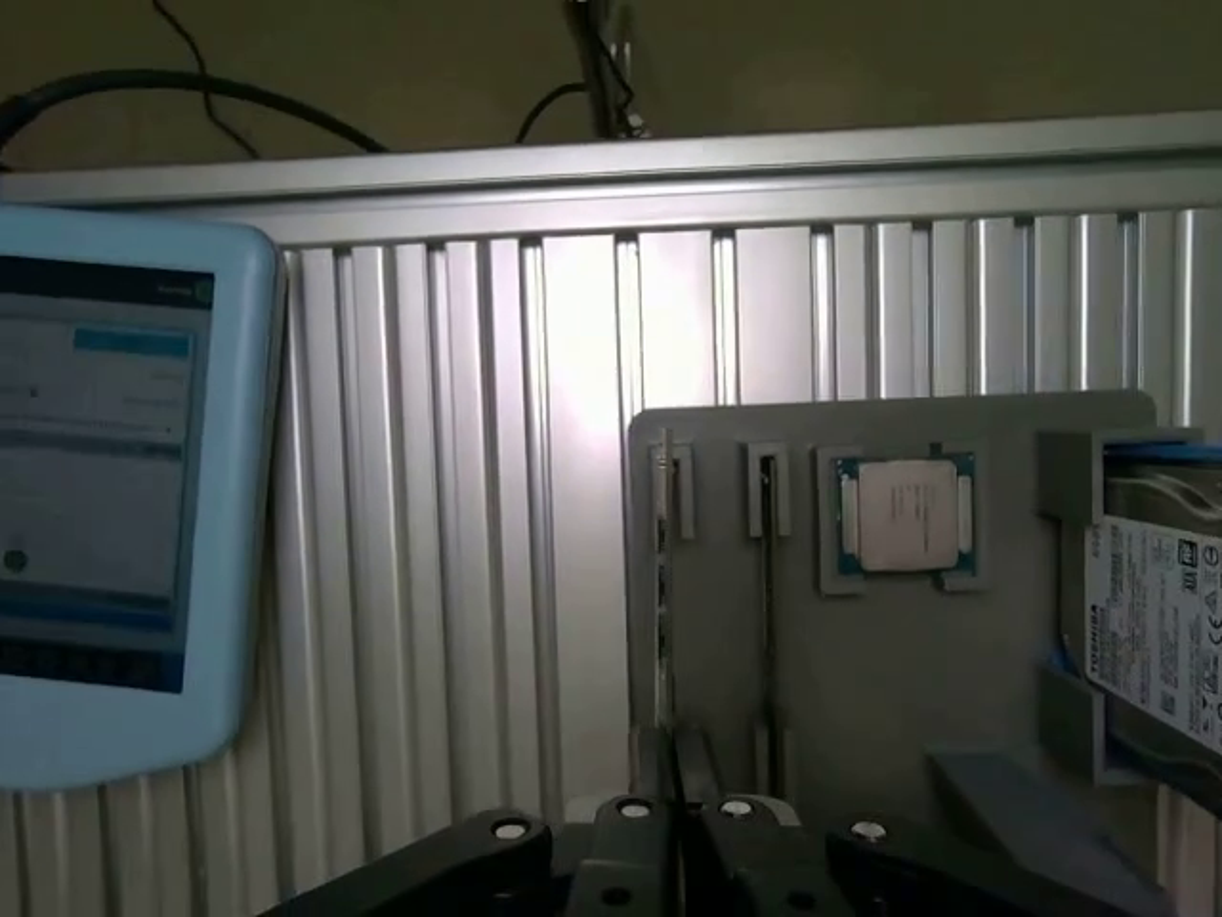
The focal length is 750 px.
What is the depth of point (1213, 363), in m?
0.297
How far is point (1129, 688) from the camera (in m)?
0.250
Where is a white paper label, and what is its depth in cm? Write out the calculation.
Pixel: (1152, 574)
Edges: (1152, 524), (1152, 713)
Span in pixels = 713 - 524 = 189 px
Real span ≈ 6.1 cm
Depth = focal length * real span / span in pixels = 750 * 6.1 / 189 = 24.2 cm
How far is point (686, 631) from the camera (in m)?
0.307
